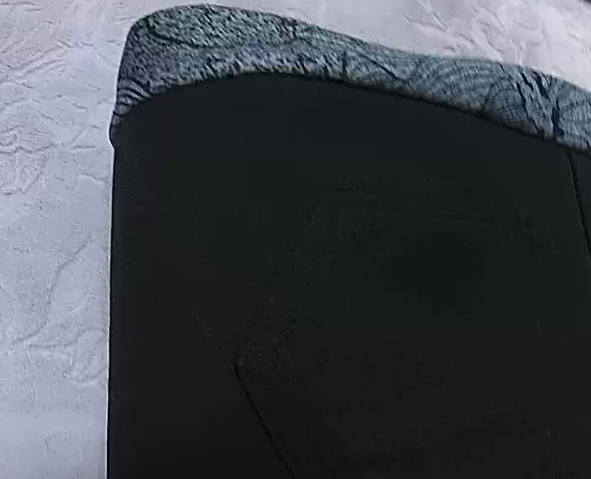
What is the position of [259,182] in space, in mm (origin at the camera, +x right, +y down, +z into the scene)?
(-9, -14, 132)

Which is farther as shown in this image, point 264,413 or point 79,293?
point 79,293

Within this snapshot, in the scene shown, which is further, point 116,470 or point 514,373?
point 514,373

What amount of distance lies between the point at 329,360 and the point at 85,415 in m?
0.098

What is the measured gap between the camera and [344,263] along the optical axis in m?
0.131

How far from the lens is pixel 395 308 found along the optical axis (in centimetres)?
13.2

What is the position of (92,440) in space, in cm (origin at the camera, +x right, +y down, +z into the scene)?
(-7.0, 7.0, 16.1)

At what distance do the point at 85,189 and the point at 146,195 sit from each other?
0.237 feet

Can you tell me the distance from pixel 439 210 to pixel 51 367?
141 millimetres

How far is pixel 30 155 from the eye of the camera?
18.5 cm

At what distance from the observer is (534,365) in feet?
0.477

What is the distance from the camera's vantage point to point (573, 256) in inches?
6.48

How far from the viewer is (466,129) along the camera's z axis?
16.6cm

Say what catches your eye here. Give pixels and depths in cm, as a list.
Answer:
- black pants [402, 368]: 12.7 cm

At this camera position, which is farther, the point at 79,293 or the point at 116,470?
the point at 79,293

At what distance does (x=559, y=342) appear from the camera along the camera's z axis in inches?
6.01

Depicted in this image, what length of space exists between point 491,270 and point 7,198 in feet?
0.570

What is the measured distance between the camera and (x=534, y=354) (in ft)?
0.481
